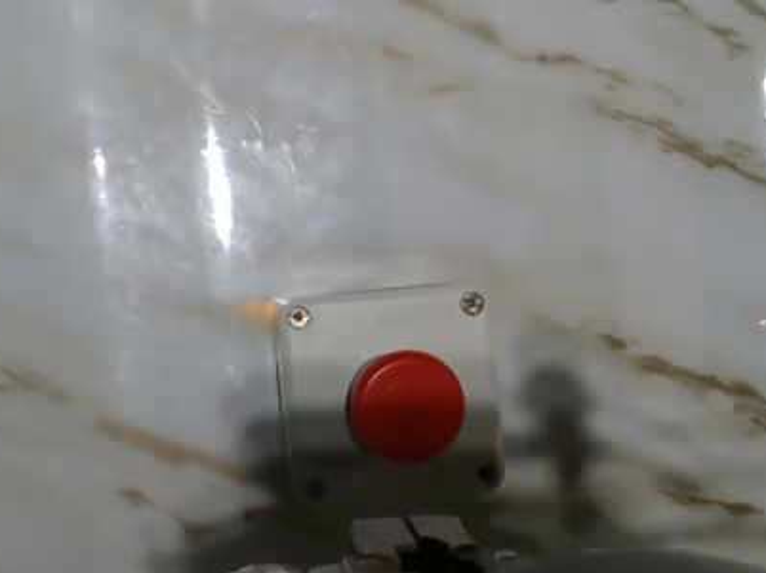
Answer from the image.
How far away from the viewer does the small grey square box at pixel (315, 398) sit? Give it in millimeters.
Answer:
approximately 290mm
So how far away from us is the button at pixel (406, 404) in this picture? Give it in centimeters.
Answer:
approximately 26.5cm
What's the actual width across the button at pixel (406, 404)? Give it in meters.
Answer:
approximately 0.036m
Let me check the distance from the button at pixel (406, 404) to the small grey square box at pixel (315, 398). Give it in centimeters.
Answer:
approximately 3.6cm
